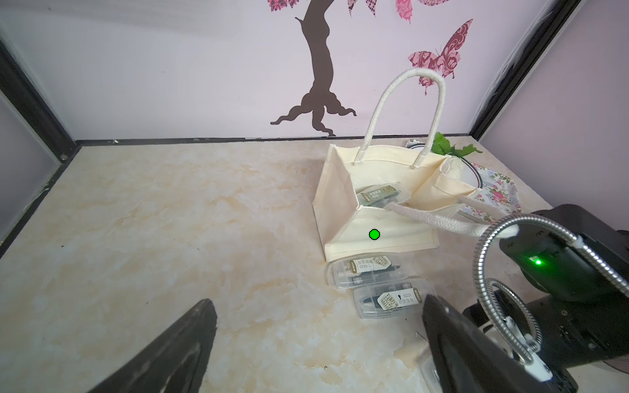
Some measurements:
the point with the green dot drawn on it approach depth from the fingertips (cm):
23.1
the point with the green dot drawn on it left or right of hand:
right
